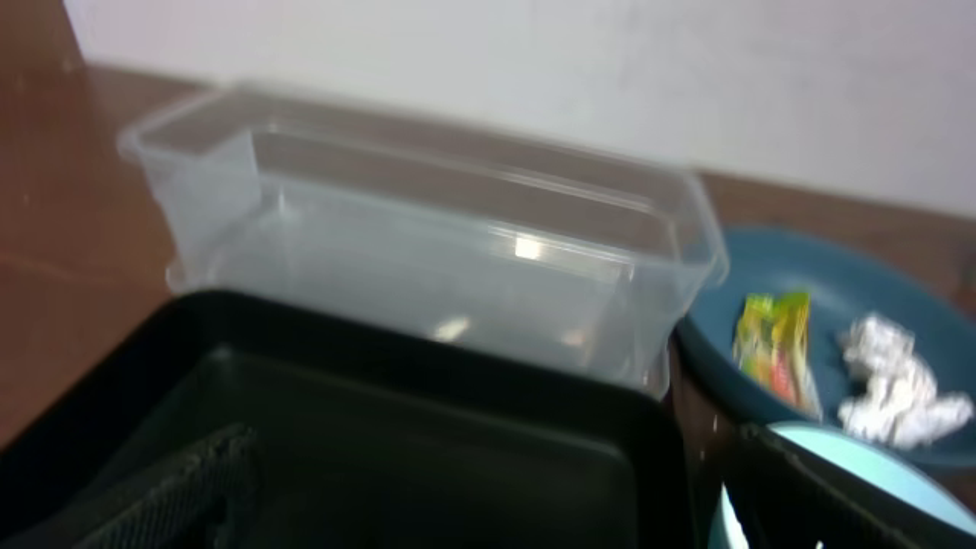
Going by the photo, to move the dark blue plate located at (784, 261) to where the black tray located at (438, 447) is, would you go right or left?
Left.
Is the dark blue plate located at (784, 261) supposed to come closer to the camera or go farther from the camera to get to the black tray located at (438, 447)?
Closer.
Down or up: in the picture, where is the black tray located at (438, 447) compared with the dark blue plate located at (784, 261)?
Down.
